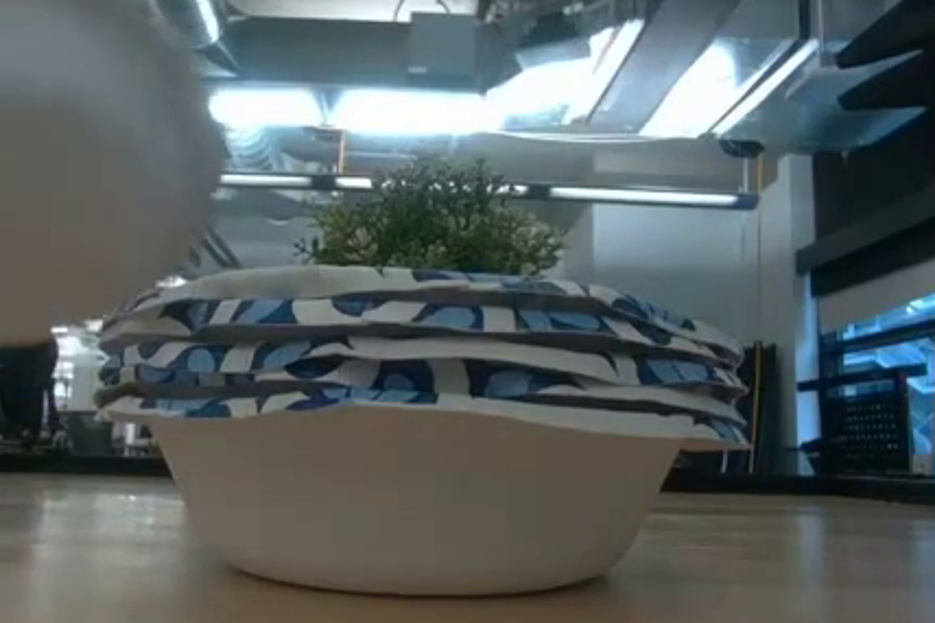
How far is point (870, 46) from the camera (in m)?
0.433
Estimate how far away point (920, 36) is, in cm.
41.4
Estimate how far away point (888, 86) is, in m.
0.464
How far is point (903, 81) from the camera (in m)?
0.461
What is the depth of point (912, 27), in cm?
41.7
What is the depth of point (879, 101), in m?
0.461
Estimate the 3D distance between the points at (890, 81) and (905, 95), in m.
0.015
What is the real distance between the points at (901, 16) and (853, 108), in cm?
6.0
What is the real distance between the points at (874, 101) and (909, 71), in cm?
3.0
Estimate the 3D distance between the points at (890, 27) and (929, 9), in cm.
2.0
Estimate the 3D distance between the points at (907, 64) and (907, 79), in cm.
1.4
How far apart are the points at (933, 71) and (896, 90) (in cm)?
2.4
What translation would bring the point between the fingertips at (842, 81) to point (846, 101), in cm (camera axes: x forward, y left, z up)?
1.2, -1.0, -0.8
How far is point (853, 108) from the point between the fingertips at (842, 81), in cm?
2.1
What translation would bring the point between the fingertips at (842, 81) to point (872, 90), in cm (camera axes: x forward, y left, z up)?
0.6, -2.4, -0.3
